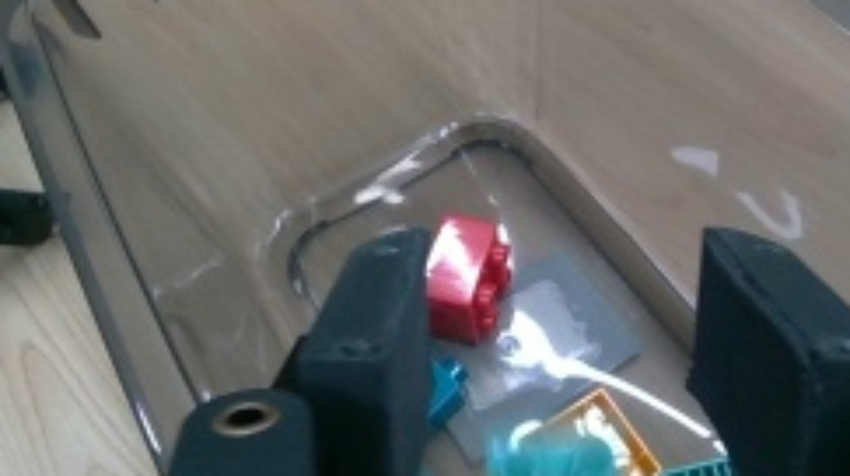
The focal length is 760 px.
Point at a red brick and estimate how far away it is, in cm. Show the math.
Pixel: (463, 278)
Edges: (470, 218), (470, 344)
Size in the image = 344 - 218 = 126 px
Real size ≈ 4.3 cm
Depth = focal length × real size / size in the image = 760 × 4.3 / 126 = 25.9 cm
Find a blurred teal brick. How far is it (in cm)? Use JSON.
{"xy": [550, 470], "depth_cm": 23.9}
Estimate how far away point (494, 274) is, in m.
0.255
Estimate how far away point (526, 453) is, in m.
0.245
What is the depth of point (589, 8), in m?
0.249
